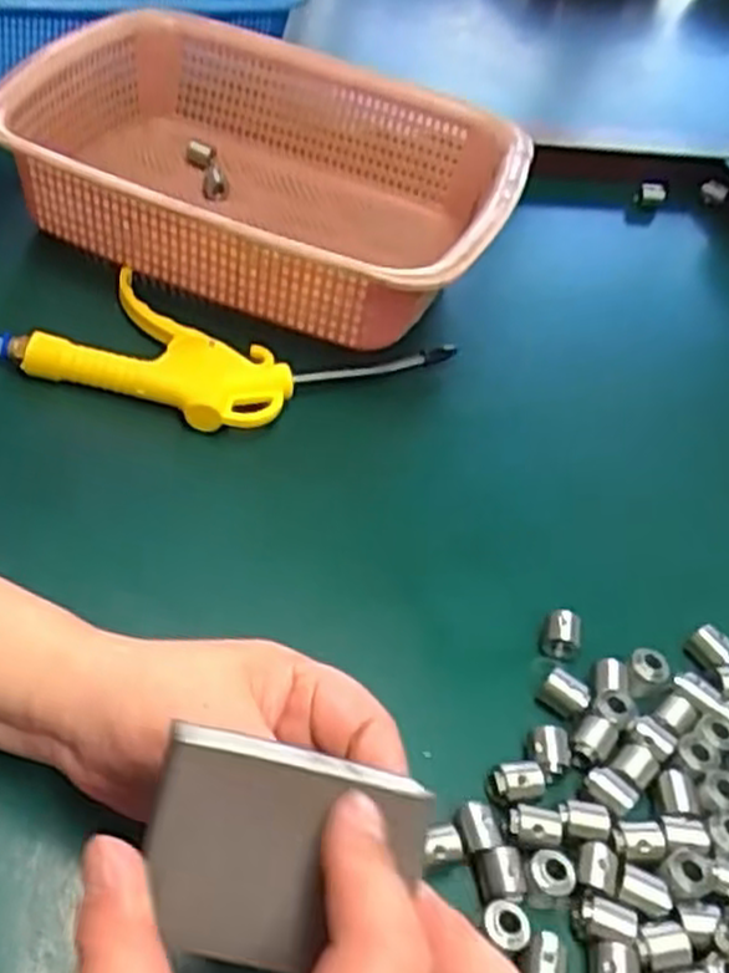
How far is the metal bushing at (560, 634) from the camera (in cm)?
40.6
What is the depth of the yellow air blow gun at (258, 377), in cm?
50.8
